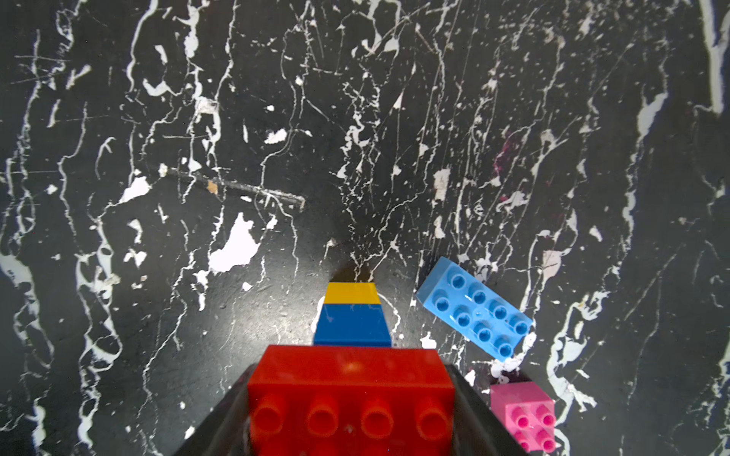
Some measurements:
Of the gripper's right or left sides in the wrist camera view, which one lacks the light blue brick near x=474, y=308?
left
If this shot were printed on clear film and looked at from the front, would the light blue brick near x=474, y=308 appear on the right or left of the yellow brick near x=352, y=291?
right
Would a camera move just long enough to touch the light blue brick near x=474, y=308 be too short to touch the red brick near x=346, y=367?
no
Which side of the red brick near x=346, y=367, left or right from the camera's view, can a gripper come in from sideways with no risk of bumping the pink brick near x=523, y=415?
left
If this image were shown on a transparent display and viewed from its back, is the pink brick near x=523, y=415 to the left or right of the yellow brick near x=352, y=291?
left
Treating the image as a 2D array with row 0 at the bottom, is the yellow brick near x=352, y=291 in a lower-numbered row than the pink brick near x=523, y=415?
no
